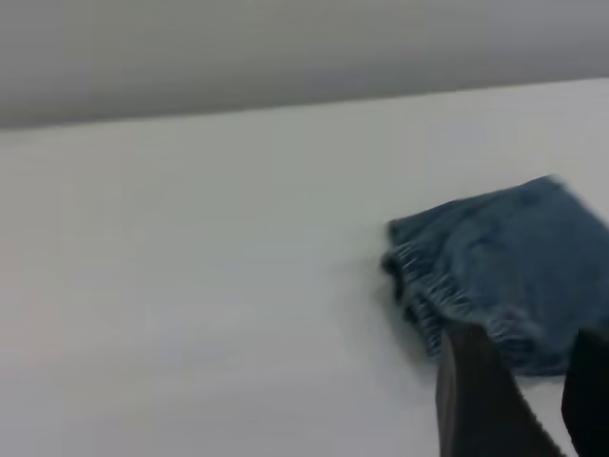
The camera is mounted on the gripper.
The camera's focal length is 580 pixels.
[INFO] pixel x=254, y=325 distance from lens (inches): 22
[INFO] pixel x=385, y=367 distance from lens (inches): 21
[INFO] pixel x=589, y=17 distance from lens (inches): 32
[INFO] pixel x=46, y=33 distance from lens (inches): 27
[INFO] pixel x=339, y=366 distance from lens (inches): 21
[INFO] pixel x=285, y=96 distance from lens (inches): 32
